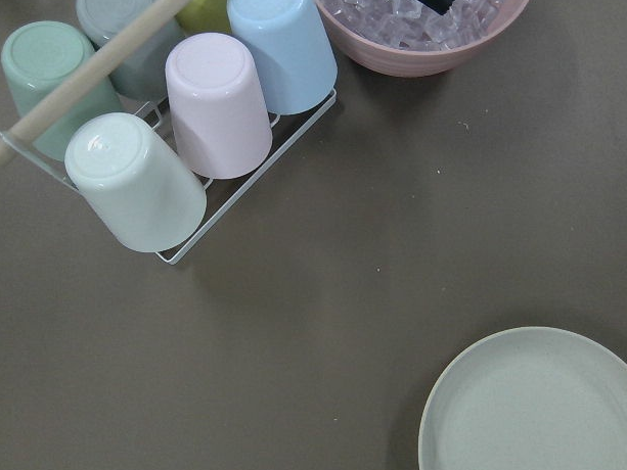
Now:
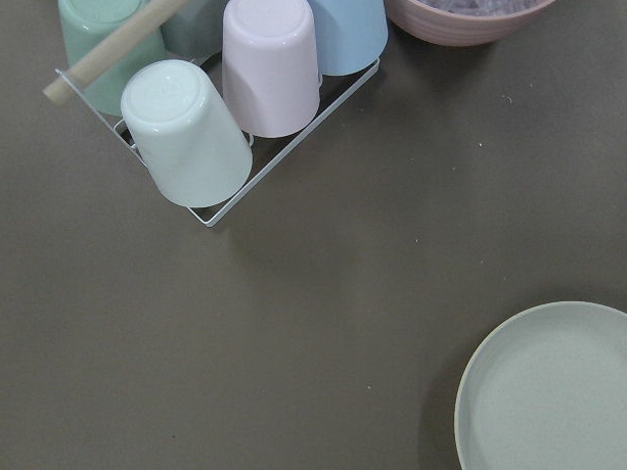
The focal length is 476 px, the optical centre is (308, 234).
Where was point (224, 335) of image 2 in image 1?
[190, 373]
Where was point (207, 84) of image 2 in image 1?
[150, 136]
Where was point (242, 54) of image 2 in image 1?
[186, 105]
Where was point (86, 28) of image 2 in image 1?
[30, 85]
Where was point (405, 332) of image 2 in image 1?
[370, 362]
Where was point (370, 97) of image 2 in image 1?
[329, 128]
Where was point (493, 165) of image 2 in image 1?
[451, 191]
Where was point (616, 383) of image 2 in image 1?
[579, 405]
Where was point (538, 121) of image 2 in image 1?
[494, 146]
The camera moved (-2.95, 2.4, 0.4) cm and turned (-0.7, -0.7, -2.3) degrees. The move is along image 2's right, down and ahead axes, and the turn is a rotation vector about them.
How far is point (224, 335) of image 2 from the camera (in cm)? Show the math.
Match in image 1: (190, 373)
Lens distortion: small
With the camera's turn undone = (190, 373) rotated by (0.7, 0.7, 2.3) degrees = (191, 362)
Disparity in x = 191 - 224 = -33 px
Pixels from centre = 191 - 308 = -117 px
Depth = (focal length * move right - pixels from centre * move ahead) / disparity = (476 * (-2.95) - (-117) * 0.4) / (-33) = (-1404.2 - (-46.8)) / (-33) = -1357.4 / (-33) = 41.1 cm
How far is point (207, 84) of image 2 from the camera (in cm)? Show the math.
Match in image 1: (150, 136)
Lens distortion: small
With the camera's turn undone = (150, 136) rotated by (0.7, 0.7, 2.3) degrees = (160, 124)
Disparity in x = 160 - 207 = -47 px
Pixels from centre = 160 - 308 = -148 px
Depth = (focal length * move right - pixels from centre * move ahead) / disparity = (476 * (-2.95) - (-148) * 0.4) / (-47) = (-1404.2 - (-59.2)) / (-47) = -1345 / (-47) = 28.6 cm
